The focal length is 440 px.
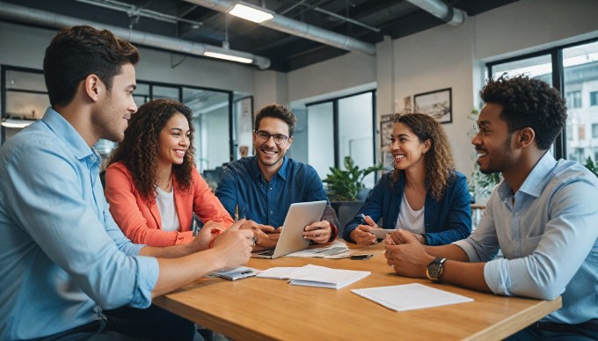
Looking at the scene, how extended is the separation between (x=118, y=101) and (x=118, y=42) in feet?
0.60

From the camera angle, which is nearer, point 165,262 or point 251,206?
point 165,262

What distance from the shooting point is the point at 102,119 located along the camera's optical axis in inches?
54.1

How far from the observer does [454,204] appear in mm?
2354

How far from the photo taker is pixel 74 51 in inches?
51.3

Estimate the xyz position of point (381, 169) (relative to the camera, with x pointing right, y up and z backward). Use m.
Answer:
(1.11, 0.02, -5.97)

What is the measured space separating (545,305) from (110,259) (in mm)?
1126

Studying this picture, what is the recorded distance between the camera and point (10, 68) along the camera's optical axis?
6.68 metres

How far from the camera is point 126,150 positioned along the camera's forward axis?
2.30m

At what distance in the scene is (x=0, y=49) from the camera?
6.55m

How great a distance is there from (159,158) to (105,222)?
78cm

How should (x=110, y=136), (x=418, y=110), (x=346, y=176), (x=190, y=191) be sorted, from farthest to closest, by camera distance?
(x=418, y=110)
(x=346, y=176)
(x=190, y=191)
(x=110, y=136)

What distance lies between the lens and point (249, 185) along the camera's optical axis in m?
2.76

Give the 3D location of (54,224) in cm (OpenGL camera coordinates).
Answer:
(-59, -13, -106)

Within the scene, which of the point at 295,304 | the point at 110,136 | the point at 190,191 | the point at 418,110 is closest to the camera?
the point at 295,304

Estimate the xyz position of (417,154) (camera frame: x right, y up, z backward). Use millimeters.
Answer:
(681, 94, -2539)

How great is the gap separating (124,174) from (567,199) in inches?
71.9

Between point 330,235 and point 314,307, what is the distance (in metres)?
1.10

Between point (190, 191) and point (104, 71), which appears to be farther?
point (190, 191)

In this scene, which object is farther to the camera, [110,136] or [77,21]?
[77,21]

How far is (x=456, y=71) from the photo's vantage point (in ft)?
20.3

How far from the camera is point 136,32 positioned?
6.55 metres

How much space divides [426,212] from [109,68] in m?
1.72
